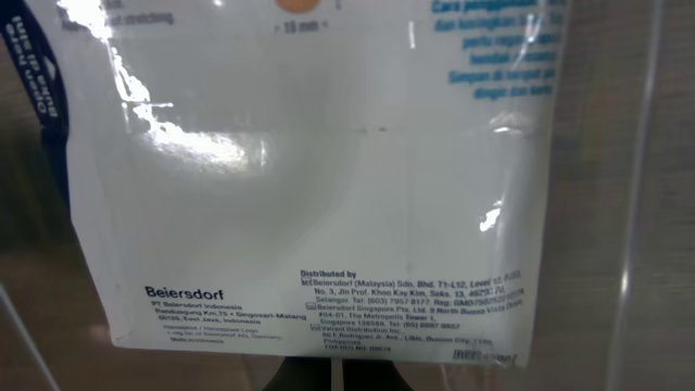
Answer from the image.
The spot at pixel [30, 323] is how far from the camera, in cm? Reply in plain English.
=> From the lens, the spot at pixel [30, 323] is about 17.1 centimetres away.
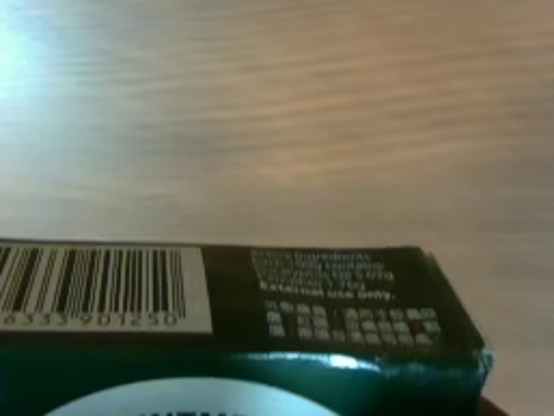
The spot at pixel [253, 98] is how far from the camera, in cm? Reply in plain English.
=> From the lens, the spot at pixel [253, 98] is about 18.4 centimetres away.
